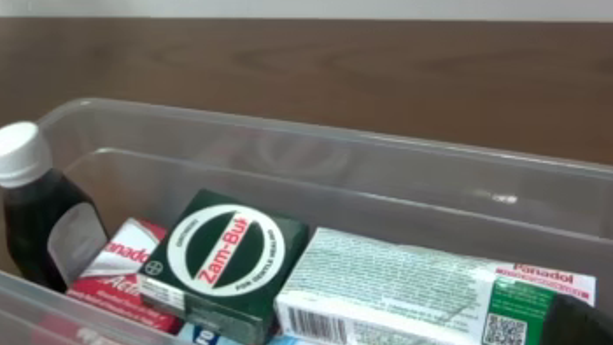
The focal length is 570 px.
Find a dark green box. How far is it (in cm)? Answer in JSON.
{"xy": [218, 267], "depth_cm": 26.3}
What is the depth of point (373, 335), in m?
0.227
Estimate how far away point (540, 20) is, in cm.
56.0
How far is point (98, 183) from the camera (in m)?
0.358
